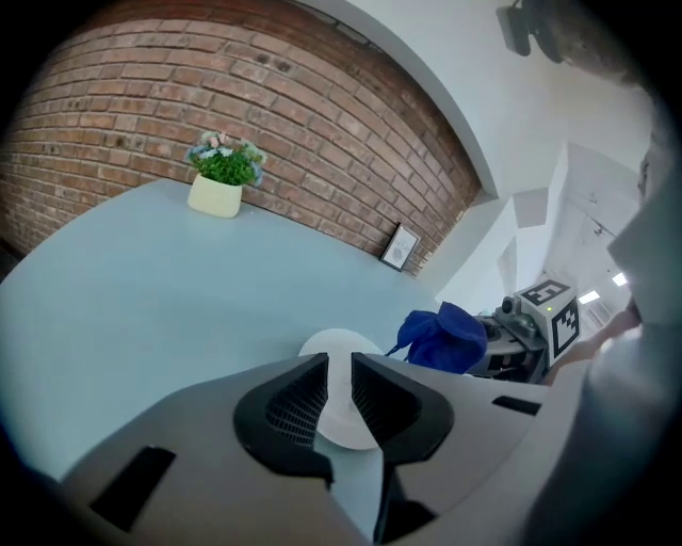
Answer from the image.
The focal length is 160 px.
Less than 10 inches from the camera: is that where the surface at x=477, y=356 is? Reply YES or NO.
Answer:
YES.
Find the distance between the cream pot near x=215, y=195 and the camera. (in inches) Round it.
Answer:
11 inches.
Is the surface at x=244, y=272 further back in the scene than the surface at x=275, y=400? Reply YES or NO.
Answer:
YES.
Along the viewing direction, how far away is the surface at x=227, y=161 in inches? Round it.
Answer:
10 inches.
